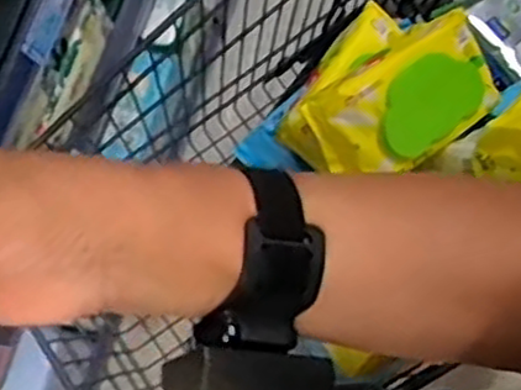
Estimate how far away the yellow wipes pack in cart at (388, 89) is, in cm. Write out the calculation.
Edge pixels: (323, 159), (481, 51)
True size: about 16.5 cm
Size in the image = sqrt((481 - 323)^2 + (159 - 51)^2) = 191 px
Focal length: about 840 px
Depth = focal length * true size / size in the image = 840 * 16.5 / 191 = 72.6 cm
